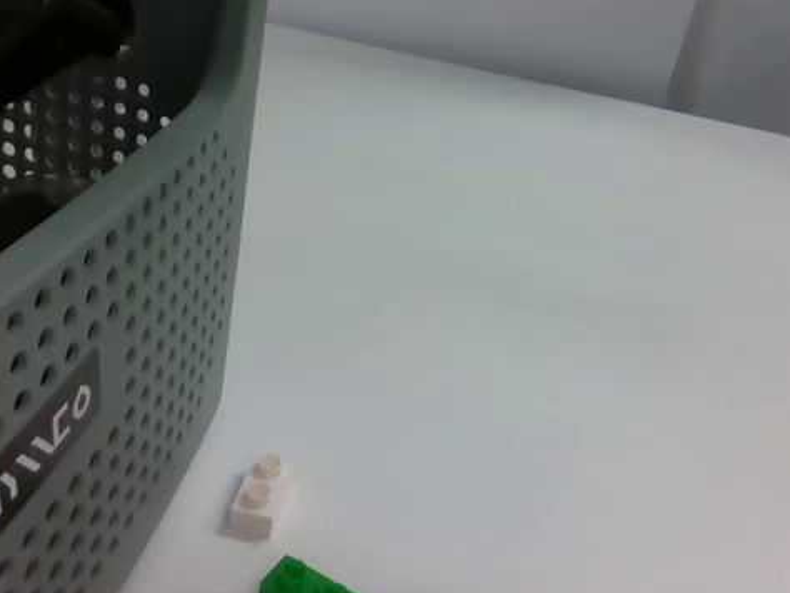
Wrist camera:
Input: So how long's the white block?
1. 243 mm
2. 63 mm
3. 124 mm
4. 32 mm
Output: 4.
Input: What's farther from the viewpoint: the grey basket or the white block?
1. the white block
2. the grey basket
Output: 1.
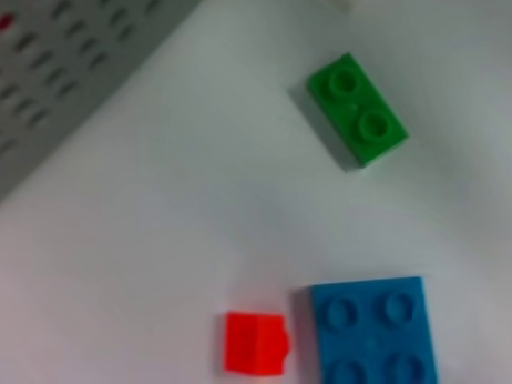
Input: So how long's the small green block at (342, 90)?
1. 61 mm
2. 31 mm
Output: 2.
